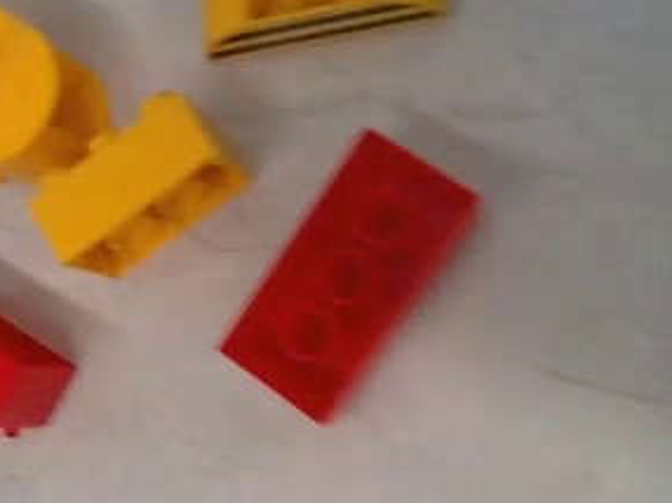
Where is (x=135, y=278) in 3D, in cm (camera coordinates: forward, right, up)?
(24.9, -5.5, -0.7)

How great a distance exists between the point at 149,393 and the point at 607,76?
0.141m

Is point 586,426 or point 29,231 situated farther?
point 29,231

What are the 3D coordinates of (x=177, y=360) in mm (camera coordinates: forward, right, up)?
(243, -43, -29)

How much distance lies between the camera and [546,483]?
8.72 inches

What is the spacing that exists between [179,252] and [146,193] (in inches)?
1.29

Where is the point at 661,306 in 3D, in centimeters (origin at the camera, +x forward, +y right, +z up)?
(22.3, 7.5, -1.3)

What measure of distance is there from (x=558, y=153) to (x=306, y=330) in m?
0.075

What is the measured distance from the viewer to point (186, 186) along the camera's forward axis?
23.5 centimetres

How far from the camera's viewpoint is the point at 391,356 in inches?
9.17

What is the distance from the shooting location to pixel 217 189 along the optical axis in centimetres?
24.3

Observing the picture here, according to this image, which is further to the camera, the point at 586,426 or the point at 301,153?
the point at 301,153

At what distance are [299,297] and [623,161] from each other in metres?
0.084

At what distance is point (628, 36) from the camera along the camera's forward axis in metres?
0.233

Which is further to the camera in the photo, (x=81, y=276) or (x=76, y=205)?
(x=81, y=276)

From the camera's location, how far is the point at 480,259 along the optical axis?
232 mm

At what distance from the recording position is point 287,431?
23.5 centimetres

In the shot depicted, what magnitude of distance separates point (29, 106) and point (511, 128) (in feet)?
0.393

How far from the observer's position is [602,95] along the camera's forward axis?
233 mm

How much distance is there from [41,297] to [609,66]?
16.1 cm

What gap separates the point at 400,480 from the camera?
228 mm
